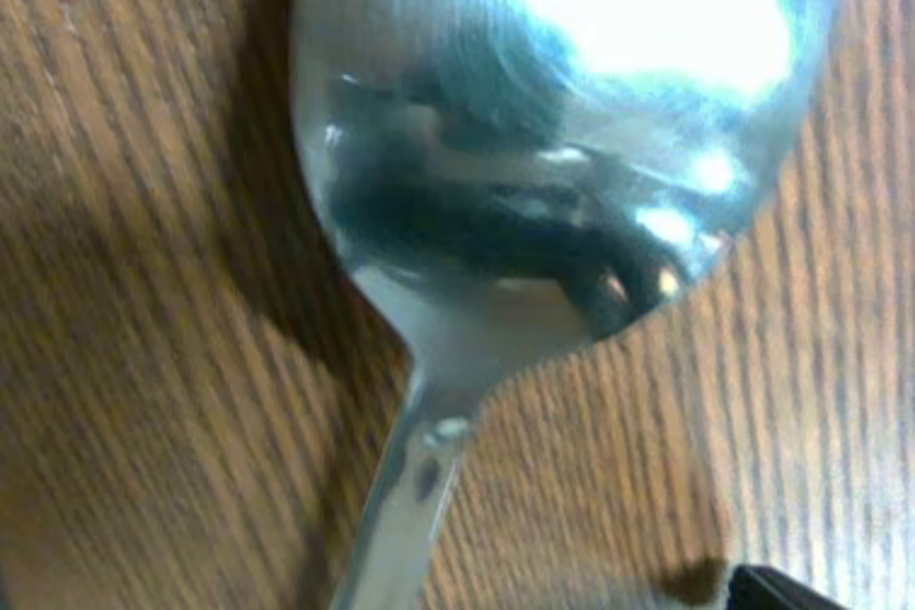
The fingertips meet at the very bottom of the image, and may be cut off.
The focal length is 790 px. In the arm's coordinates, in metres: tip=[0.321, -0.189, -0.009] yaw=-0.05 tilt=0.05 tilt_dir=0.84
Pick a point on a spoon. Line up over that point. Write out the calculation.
Spoon: at (560, 32)
Going straight down, the gripper lands at: (354, 589)
Gap right in the picture ≈ 0.015 m
Gap up in the picture ≈ 0.066 m
Picture right, in the arm's axes = (cos(yaw), sin(yaw)) = (cos(-0.05), sin(-0.05)) = (0.999, -0.050)
Picture up, in the arm's axes = (-sin(yaw), cos(yaw)) = (0.050, 0.999)
Move = gap right * picture right + gap up * picture up = 0.015 * (0.999, -0.050) + 0.066 * (0.050, 0.999) = (0.018, 0.065) m
Target = tip + move = (0.321, -0.189) + (0.018, 0.065) = (0.339, -0.124) m
Length of the move = sqrt(0.018^2 + 0.065^2) = 0.067 m
Lined up before moving (within 0.02 m)? 0.067 >= 0.02, so no
